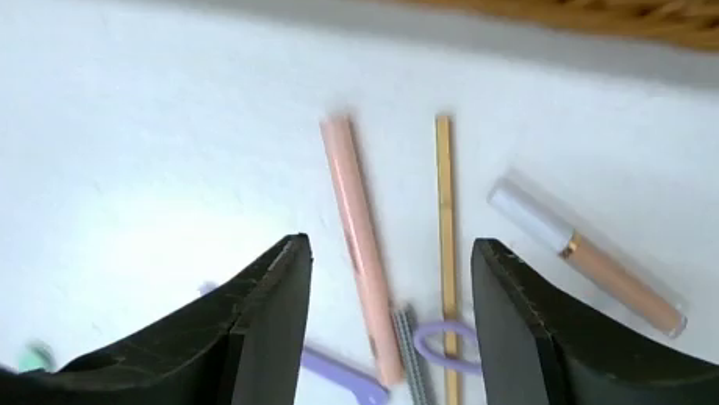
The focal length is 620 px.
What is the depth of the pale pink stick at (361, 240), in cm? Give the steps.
True size ≈ 13.2 cm
Edge pixels: (333, 117), (394, 384)
Size in pixels = √((394 − 333)² + (384 − 117)²) = 274 px
Depth = focal length × true size ÷ size in pixels = 620 × 13.2 ÷ 274 = 29.9 cm
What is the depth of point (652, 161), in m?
0.267
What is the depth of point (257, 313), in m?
0.098
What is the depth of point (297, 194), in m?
0.288
